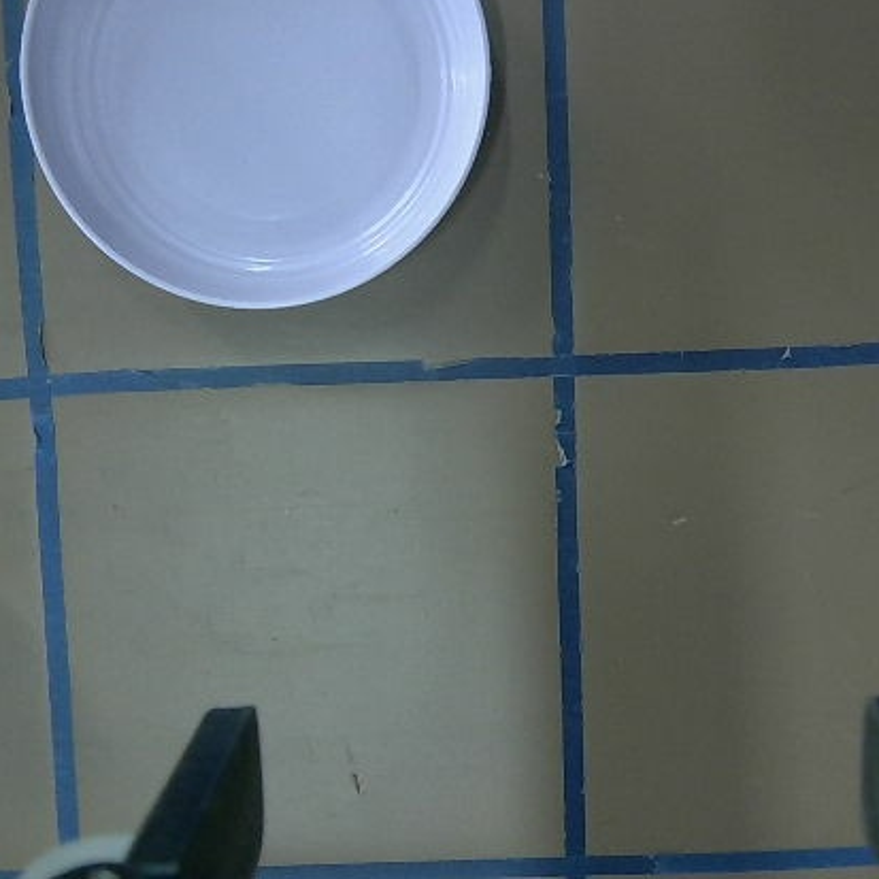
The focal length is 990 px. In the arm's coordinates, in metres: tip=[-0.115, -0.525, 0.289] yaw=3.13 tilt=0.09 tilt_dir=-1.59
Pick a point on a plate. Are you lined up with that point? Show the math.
Plate: at (256, 71)
Where the gripper would land: (511, 477)
Offset right in the picture ≈ -0.112 m
Offset up in the picture ≈ 0.188 m
Picture right, in the arm's axes = (cos(yaw), sin(yaw)) = (cos(3.13), sin(3.13)) = (-1.000, 0.012)
Picture up, in the arm's axes = (-sin(yaw), cos(yaw)) = (-0.012, -1.000)
Move = offset right * picture right + offset up * picture up = -0.112 * (-1.000, 0.012) + 0.188 * (-0.012, -1.000) = (0.110, -0.189) m
Goal = tip + move = (-0.115, -0.525) + (0.110, -0.189) = (-0.005, -0.714) m
Length of the move = sqrt(0.110^2 + (-0.189)^2) = 0.219 m
Lined up (within 0.02 m)? 0.219 >= 0.02, so no
